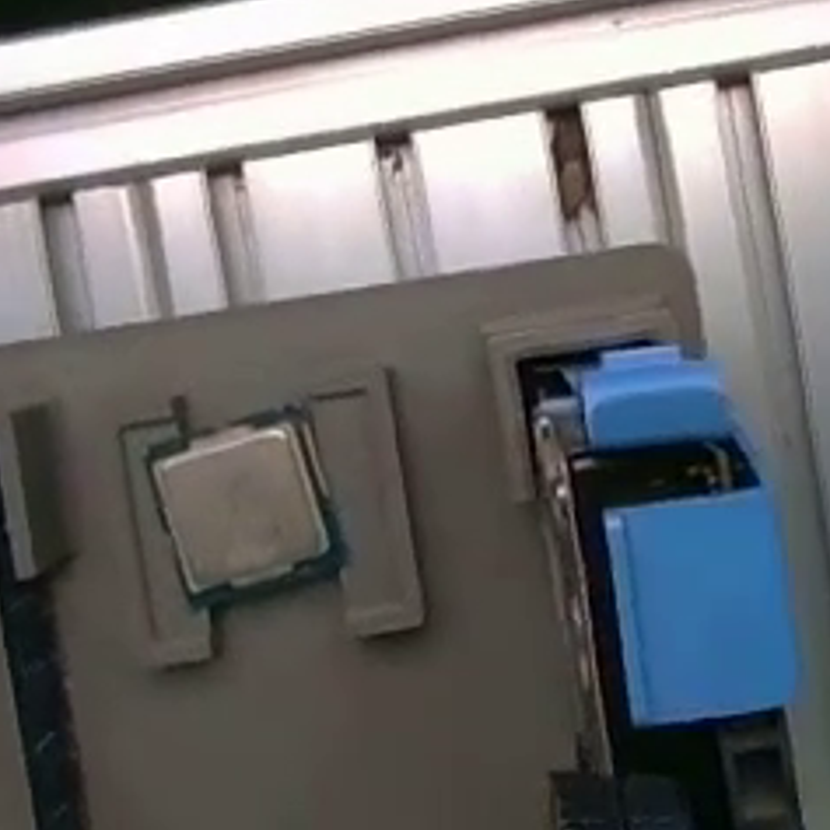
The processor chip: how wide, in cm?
3 centimeters.
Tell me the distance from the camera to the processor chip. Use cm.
30 centimeters.
